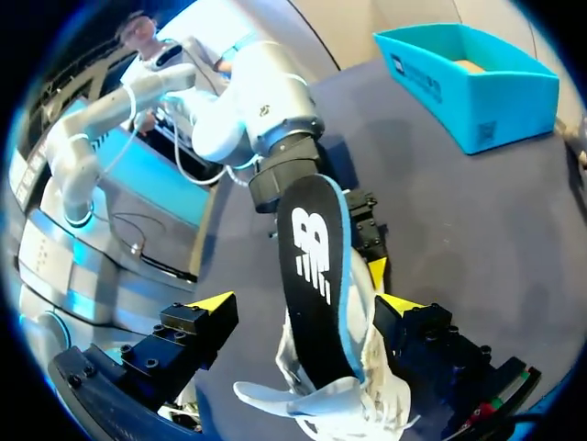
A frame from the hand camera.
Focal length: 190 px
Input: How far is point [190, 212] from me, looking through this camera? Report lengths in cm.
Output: approximately 224.8 centimetres
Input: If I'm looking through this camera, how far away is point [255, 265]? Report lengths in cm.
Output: approximately 35.0 centimetres
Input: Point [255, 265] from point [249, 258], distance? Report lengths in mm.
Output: approximately 25 millimetres
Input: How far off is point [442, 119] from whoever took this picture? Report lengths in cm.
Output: approximately 24.0 centimetres
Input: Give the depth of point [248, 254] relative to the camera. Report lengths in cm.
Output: approximately 37.3 centimetres
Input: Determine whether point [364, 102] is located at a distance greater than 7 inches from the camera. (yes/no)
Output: yes
